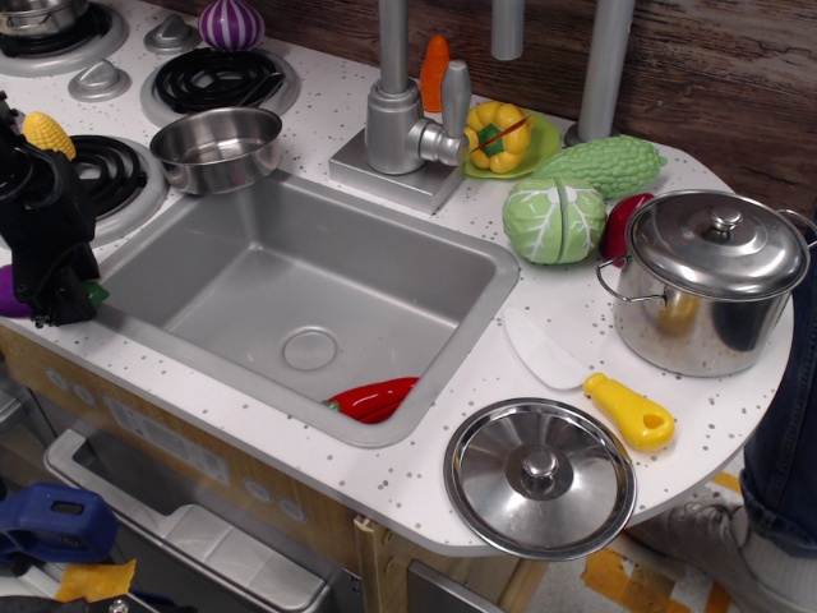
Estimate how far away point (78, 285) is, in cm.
46.5
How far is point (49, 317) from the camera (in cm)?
43.8
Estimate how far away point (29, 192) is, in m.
0.413
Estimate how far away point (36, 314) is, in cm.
43.6
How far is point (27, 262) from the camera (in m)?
0.437
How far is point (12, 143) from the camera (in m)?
0.411
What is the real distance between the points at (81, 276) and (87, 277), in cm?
0.4
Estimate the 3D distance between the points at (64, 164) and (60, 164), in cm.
0.5
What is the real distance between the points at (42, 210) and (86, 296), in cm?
6.9
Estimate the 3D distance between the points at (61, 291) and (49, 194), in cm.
6.3
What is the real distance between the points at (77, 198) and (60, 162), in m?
0.022
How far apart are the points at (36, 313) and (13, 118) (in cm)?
10.7
